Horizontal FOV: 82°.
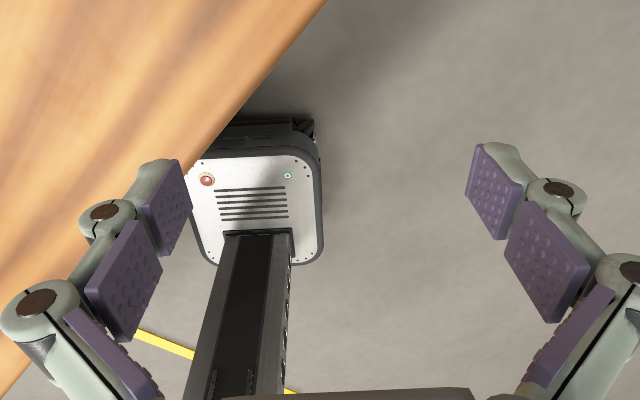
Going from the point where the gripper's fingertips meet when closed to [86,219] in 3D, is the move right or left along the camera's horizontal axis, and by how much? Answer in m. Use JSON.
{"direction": "left", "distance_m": 0.069}

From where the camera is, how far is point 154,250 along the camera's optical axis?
11.3cm

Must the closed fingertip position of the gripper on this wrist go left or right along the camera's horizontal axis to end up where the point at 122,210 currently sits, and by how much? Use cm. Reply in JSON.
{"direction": "left", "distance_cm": 6.0}

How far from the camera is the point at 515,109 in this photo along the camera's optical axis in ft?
3.96

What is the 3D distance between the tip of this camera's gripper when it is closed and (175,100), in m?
0.18

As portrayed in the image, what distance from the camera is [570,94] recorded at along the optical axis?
3.877 feet

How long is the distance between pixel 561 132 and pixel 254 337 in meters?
1.19

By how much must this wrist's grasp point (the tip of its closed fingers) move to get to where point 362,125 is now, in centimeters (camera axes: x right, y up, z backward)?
(13.9, 23.9, -109.2)

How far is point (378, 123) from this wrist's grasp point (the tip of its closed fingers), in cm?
113.2

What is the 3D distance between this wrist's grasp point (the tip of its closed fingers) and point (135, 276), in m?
0.07

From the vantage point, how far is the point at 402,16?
3.392 ft

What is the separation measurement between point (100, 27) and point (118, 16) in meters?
0.01

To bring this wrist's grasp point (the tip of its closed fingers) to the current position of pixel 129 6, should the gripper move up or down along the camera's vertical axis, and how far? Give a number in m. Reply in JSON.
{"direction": "up", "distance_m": 0.112}

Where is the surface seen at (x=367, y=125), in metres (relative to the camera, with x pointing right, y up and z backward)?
(0.158, 0.249, -1.232)

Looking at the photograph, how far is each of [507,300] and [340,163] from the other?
3.809 feet

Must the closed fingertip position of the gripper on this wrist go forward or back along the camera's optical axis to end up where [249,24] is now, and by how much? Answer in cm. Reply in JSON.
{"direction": "forward", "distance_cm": 9.9}

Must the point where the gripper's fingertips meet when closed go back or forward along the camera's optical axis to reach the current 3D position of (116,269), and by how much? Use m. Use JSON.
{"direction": "back", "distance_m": 0.047}

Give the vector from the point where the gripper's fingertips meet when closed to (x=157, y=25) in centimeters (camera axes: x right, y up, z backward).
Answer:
(-10.7, 10.3, -9.8)

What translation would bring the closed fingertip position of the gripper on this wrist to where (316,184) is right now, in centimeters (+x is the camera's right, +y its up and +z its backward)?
(-1.3, 3.6, -93.2)

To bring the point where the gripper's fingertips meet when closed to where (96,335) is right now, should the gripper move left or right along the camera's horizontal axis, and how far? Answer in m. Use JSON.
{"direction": "left", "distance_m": 0.049}
